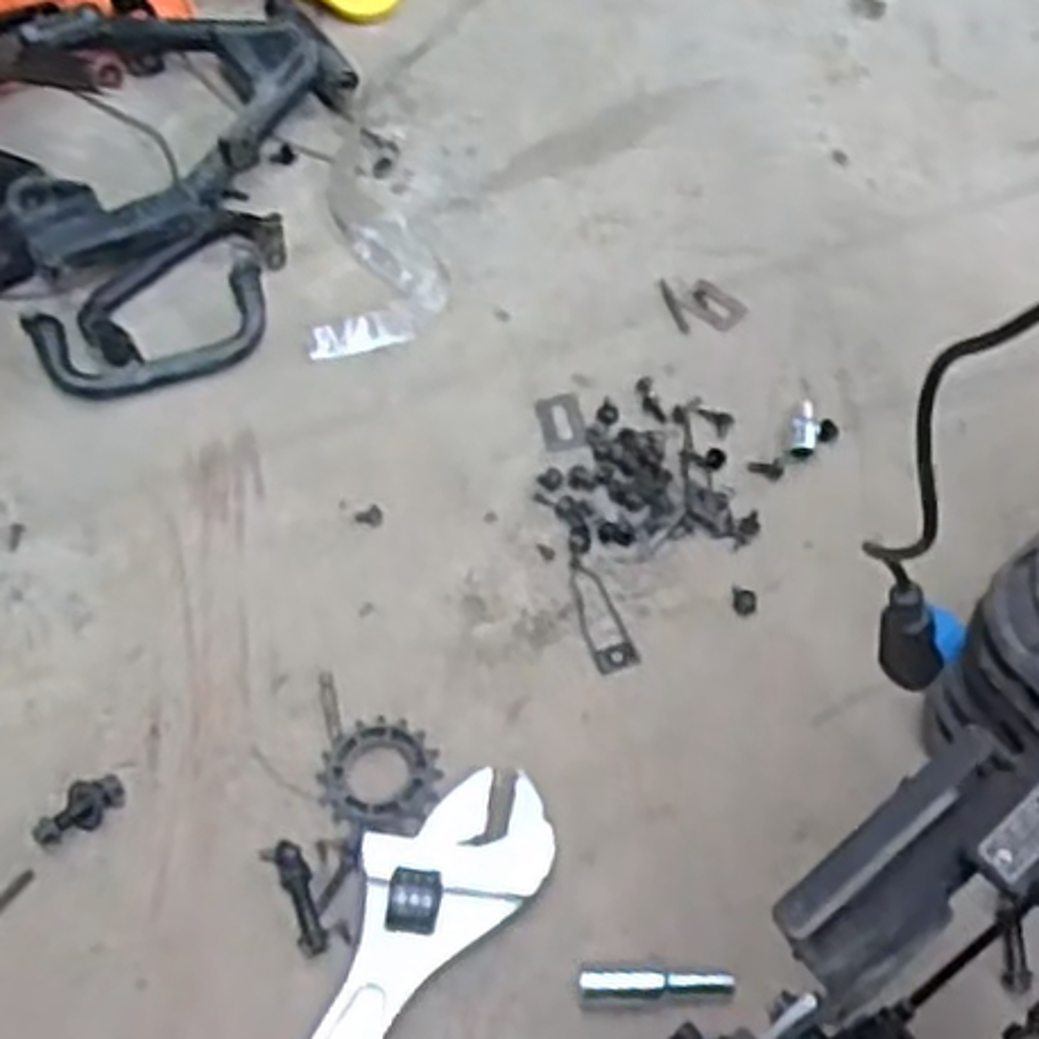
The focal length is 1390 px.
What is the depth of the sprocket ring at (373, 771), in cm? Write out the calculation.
Endpoints: (317, 775), (442, 775)
Real size ≈ 6.9 cm
Apparent size = 442 - 317 = 125 px
Distance from the camera = focal length * real size / apparent size = 1390 * 6.9 / 125 = 76.7 cm
